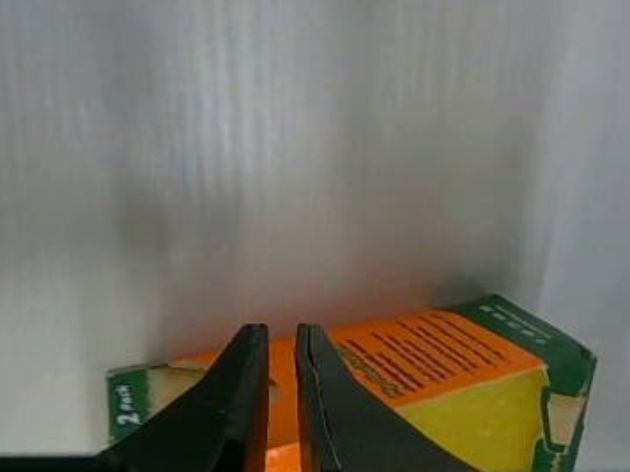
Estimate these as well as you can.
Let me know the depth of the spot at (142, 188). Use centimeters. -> Roughly 16.2 cm.
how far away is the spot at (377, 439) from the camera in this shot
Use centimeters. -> Roughly 8.4 cm from the viewpoint.
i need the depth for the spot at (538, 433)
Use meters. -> 0.201 m, roughly.
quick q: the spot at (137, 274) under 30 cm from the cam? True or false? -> True
